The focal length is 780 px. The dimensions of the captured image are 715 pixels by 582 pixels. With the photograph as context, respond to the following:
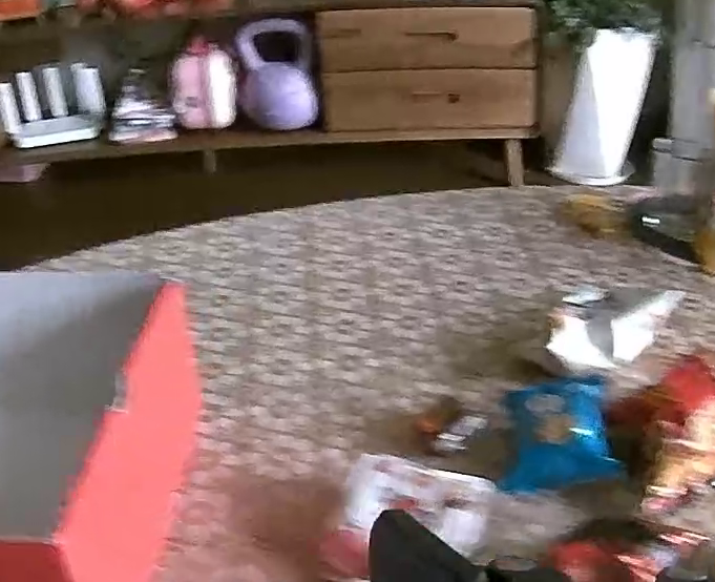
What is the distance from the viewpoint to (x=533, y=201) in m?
0.776

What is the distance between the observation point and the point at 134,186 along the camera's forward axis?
6.493ft

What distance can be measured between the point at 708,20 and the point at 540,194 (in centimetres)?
123.8

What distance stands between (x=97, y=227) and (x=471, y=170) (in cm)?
93.9

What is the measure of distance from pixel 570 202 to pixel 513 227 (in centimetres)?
8.8

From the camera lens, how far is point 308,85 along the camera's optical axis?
5.915 feet

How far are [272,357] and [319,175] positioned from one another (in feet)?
4.714

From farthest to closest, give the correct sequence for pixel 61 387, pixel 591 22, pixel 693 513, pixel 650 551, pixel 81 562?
pixel 591 22, pixel 61 387, pixel 693 513, pixel 650 551, pixel 81 562

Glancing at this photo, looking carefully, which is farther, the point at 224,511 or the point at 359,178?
the point at 359,178

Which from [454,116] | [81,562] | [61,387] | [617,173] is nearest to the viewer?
[81,562]

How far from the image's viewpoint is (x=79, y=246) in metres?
1.728

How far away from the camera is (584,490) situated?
0.452 m

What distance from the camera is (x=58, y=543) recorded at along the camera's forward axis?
280 mm

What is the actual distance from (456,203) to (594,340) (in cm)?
26.9

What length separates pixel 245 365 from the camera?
56.2 centimetres

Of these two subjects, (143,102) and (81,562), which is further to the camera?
(143,102)

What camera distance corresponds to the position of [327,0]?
170.1 centimetres

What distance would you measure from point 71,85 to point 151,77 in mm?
223

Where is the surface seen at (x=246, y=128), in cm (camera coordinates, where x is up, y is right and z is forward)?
(39.4, -26.1, 187.1)

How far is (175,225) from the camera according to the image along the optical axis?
180.2 centimetres

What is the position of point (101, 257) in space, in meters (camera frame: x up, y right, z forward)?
(0.032, -0.236, 0.703)

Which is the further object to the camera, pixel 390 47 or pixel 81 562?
pixel 390 47

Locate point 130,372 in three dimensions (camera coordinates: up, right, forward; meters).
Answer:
(-0.040, -0.111, 0.375)
